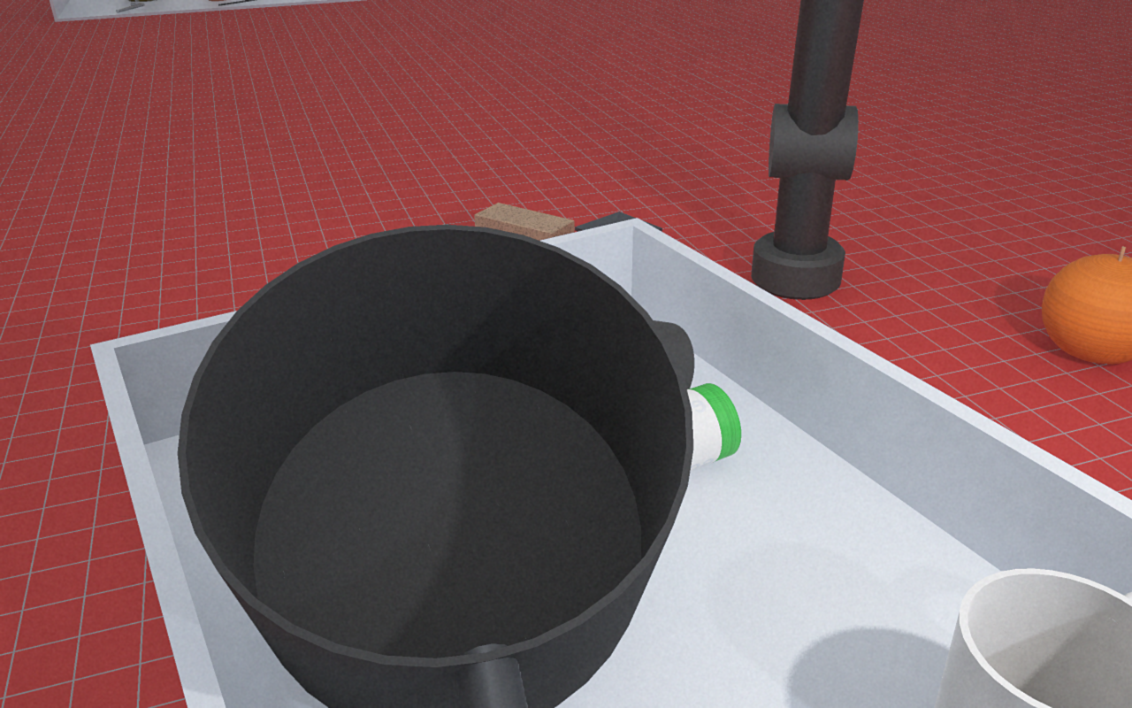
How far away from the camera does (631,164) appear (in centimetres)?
109.6

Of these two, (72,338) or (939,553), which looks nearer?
(939,553)

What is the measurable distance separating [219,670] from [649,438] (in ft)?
0.758

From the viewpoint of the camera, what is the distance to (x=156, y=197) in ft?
3.347

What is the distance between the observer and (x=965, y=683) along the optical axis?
356mm

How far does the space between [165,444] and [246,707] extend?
237 mm

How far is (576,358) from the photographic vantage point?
1.556 feet

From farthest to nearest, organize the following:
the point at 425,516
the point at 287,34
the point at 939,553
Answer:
1. the point at 287,34
2. the point at 939,553
3. the point at 425,516

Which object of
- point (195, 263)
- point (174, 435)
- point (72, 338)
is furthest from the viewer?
point (195, 263)

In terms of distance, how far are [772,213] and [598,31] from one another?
950 mm

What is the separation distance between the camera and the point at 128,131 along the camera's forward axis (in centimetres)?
124.1

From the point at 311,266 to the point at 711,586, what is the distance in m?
0.258

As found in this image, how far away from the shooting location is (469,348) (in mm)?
500

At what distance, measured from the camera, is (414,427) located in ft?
1.626

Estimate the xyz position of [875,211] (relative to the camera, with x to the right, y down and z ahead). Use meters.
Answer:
(0.313, -0.145, 0.957)

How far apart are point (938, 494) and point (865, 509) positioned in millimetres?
42

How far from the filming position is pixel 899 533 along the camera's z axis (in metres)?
0.526

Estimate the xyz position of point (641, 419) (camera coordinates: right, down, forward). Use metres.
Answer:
(0.036, 0.031, 0.446)

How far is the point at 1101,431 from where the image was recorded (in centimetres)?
61.4

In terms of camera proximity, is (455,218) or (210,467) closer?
(210,467)

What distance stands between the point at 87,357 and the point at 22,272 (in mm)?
203

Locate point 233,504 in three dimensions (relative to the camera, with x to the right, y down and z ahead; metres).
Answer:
(-0.148, 0.067, 0.420)

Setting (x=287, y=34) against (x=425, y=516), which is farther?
(x=287, y=34)
